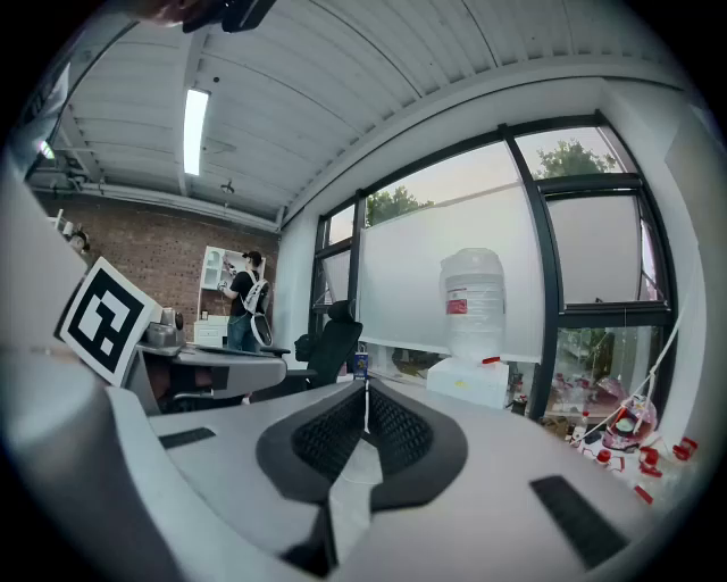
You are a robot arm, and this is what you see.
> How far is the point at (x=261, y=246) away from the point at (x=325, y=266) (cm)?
152.1cm.
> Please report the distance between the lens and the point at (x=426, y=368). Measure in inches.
51.5in.
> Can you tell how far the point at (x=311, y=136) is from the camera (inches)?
56.3in.
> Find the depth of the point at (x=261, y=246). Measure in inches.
114.1in.
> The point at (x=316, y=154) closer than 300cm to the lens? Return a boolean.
True
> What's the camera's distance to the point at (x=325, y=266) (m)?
2.486m.
